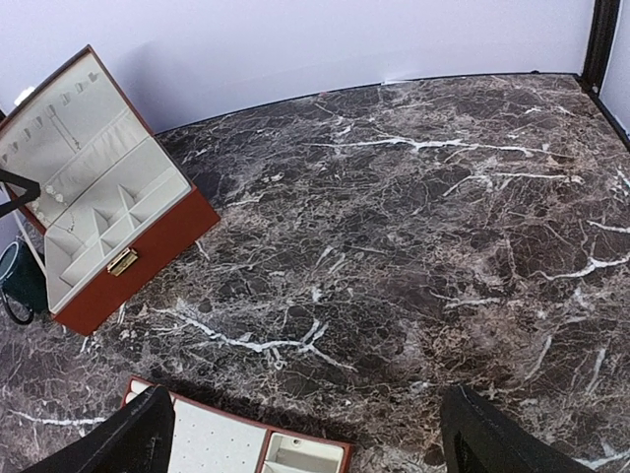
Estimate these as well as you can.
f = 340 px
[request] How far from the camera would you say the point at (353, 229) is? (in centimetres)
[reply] 32.7
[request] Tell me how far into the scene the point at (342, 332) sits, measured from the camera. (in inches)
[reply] 10.7
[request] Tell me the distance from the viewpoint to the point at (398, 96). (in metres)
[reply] 0.428
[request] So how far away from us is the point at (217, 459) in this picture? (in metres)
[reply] 0.214
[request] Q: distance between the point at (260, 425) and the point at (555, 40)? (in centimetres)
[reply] 62.7
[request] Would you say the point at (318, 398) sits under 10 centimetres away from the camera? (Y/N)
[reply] N
